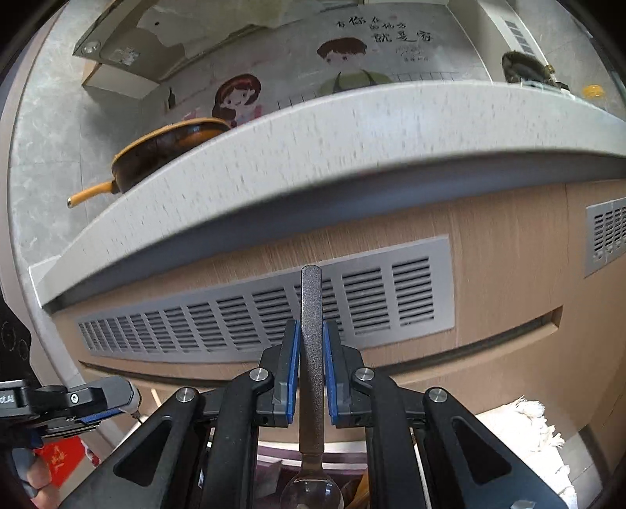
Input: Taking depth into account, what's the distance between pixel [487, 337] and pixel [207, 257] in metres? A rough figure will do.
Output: 0.26
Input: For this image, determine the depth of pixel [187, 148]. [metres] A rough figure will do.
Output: 0.36
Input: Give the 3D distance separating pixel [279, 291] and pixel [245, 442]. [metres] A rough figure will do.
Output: 0.14
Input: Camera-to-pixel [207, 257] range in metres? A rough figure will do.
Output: 0.19
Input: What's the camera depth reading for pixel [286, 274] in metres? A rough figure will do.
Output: 0.18
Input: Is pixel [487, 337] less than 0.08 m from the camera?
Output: no
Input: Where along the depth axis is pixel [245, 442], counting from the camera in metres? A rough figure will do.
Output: 0.05
